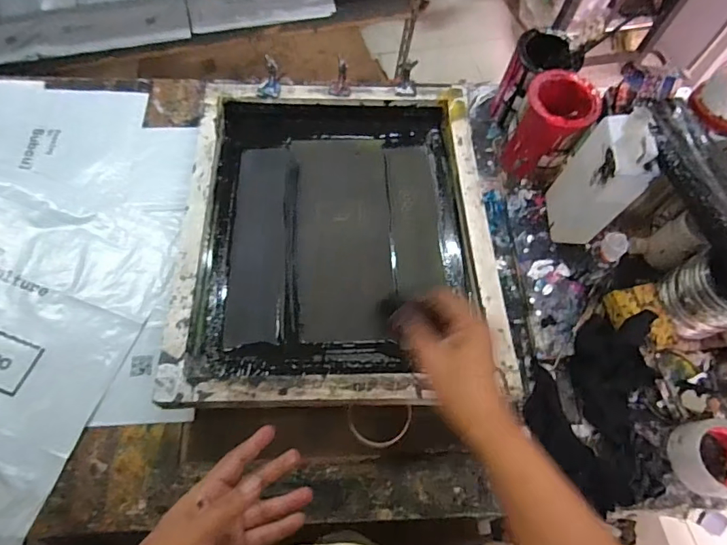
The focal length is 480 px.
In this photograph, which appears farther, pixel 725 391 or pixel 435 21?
pixel 435 21

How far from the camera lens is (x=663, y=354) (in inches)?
27.66

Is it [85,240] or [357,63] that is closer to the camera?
[85,240]

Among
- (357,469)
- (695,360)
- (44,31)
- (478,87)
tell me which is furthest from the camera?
(44,31)

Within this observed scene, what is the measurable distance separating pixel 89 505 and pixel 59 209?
462 mm

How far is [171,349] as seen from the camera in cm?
61.5

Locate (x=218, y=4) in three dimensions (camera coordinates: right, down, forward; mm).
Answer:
(-459, -846, 1503)

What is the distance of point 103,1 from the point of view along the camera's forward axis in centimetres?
148.6

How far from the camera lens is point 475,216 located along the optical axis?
2.414ft

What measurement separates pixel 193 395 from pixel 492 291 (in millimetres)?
419

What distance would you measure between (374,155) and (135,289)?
1.466ft

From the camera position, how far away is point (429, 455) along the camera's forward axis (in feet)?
2.13

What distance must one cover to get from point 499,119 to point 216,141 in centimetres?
51.5

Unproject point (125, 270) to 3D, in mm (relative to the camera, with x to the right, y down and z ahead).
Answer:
(-370, -3, 741)

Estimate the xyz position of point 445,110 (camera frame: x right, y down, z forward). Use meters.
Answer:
(0.147, -0.292, 0.857)

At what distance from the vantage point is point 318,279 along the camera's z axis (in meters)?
0.72

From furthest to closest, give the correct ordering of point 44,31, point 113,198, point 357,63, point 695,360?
1. point 357,63
2. point 44,31
3. point 113,198
4. point 695,360

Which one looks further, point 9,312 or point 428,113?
point 428,113

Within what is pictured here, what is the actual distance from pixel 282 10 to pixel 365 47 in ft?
2.49

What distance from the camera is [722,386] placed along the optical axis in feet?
2.32

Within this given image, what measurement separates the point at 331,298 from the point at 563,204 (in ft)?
1.29

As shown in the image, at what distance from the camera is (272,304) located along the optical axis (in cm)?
68.9

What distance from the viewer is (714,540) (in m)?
1.39
